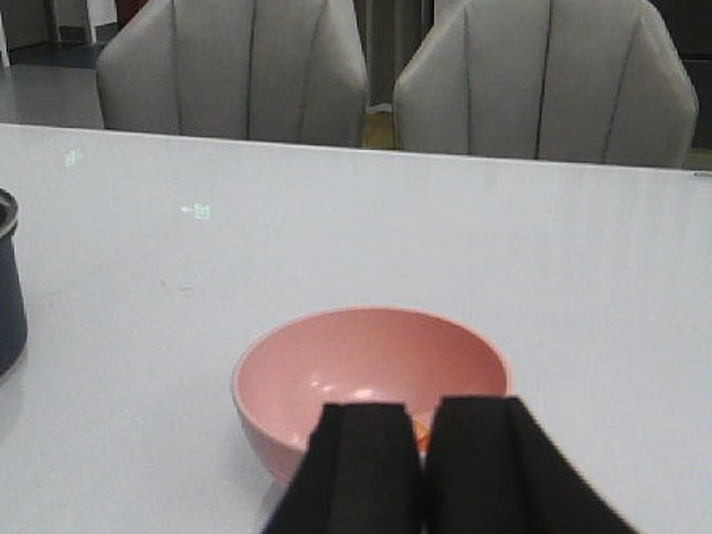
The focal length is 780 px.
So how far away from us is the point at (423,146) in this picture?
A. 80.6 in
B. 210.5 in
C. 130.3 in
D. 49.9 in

D. 49.9 in

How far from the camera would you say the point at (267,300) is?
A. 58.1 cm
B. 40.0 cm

A. 58.1 cm

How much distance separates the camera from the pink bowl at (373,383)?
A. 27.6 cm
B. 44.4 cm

B. 44.4 cm

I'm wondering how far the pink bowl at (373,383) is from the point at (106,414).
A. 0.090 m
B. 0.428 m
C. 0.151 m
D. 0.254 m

C. 0.151 m

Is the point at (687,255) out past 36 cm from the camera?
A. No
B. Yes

B. Yes

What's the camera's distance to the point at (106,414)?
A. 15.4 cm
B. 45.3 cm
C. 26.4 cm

B. 45.3 cm

